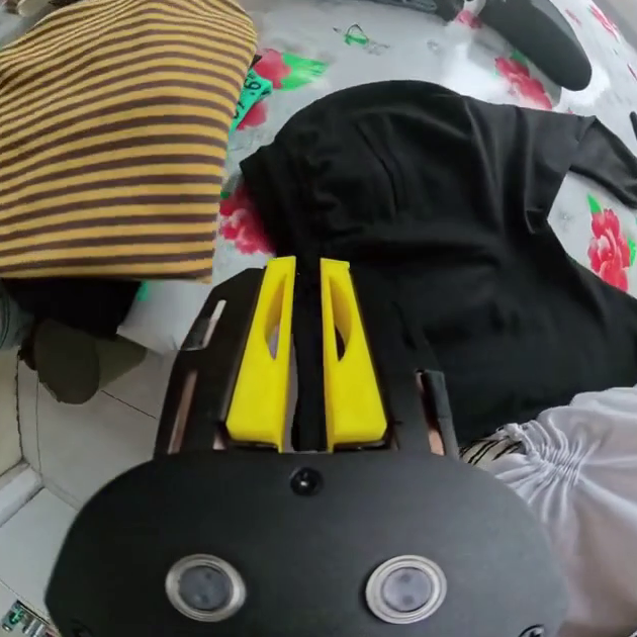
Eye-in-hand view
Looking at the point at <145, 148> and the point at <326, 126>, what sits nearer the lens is the point at <145, 148>.
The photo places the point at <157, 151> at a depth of 15.9 cm.
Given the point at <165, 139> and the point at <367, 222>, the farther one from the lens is the point at <367, 222>.
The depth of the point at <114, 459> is 105.2 cm.
